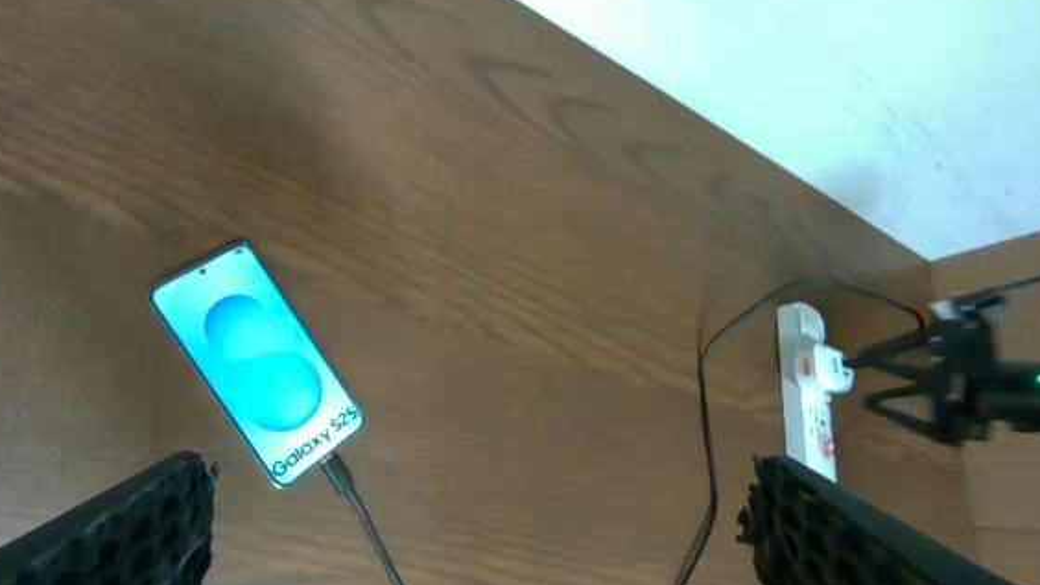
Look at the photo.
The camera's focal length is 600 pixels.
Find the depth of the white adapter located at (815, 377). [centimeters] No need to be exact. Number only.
64
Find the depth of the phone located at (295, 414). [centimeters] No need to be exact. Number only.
38
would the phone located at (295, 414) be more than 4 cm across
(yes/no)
Yes.
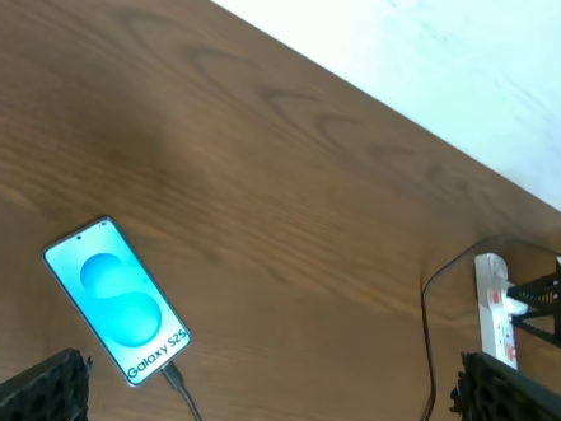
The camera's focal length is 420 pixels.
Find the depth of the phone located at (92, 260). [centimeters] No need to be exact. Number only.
37
